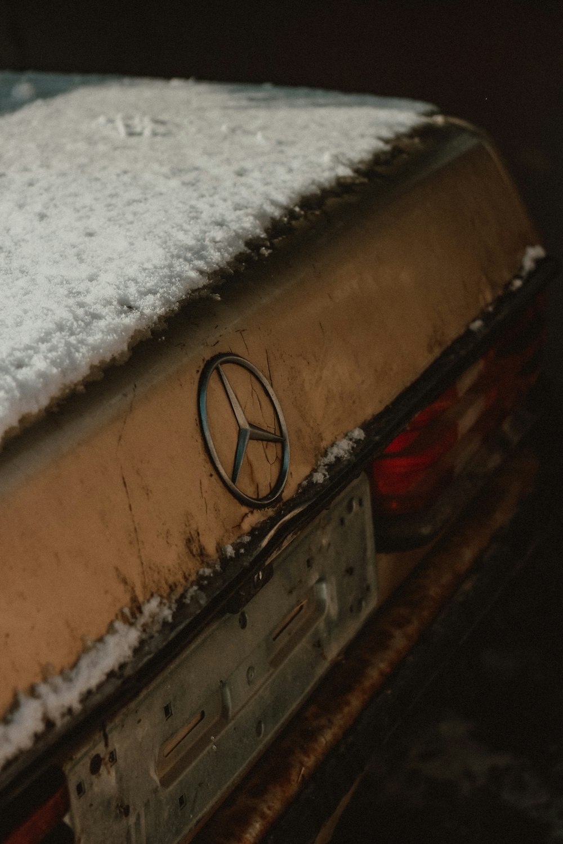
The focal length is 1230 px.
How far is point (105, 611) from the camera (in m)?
0.677
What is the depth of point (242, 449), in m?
0.746
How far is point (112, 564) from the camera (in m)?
0.682
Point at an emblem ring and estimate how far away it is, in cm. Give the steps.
Location: (243, 429)
Edges: (219, 354), (267, 506)
Apparent size = √((267 - 219)² + (506 - 354)²) = 159 px
True size ≈ 9.7 cm
Depth = focal length × true size / apparent size = 1230 × 9.7 / 159 = 75.0 cm
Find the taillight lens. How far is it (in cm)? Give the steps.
Location: (459, 421)
Edges: (376, 516), (544, 298)
Apparent size = √((544 - 376)² + (516 - 298)²) = 275 px
True size ≈ 21.2 cm
Depth = focal length × true size / apparent size = 1230 × 21.2 / 275 = 94.8 cm
